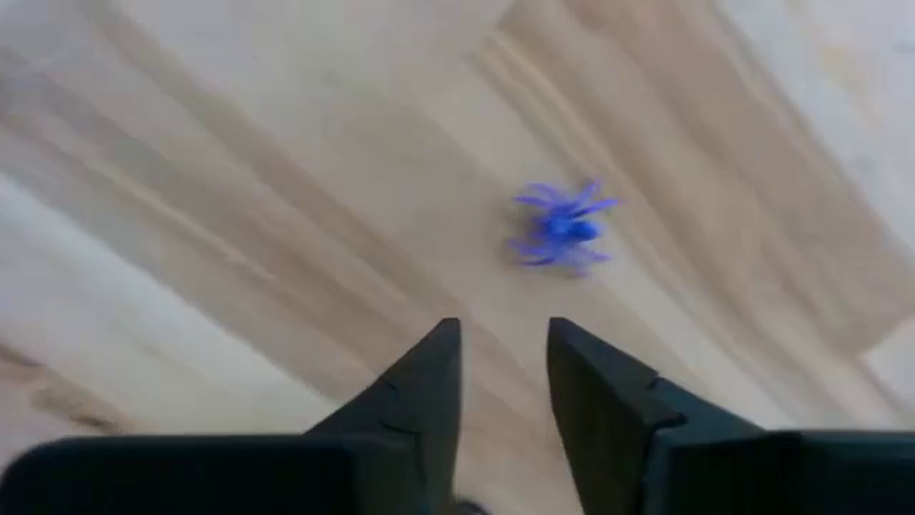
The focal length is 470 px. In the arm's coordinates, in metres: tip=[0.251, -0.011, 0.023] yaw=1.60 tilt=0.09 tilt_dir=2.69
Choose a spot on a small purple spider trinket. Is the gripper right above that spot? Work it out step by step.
Small purple spider trinket: pixel (561, 229)
Going straight down, the gripper lands at: (494, 285)
Error right in the image: about 0.021 m
Error up in the image: about 0.017 m
Image right, in the arm's axes = (cos(yaw), sin(yaw)) = (cos(1.60), sin(1.60)) = (-0.029, 1.000)
Image up, in the arm's axes = (-sin(yaw), cos(yaw)) = (-1.000, -0.029)
Move = error right * image right + error up * image up = 0.021 * (-0.029, 1.000) + 0.017 * (-1.000, -0.029) = (-0.018, 0.021) m
Target = tip + move = (0.251, -0.011) + (-0.018, 0.021) = (0.233, 0.010) m
Distance to move = sqrt((-0.018)^2 + 0.021^2) = 0.028 m
Lined up (within 0.02 m)? 0.028 >= 0.02, so no
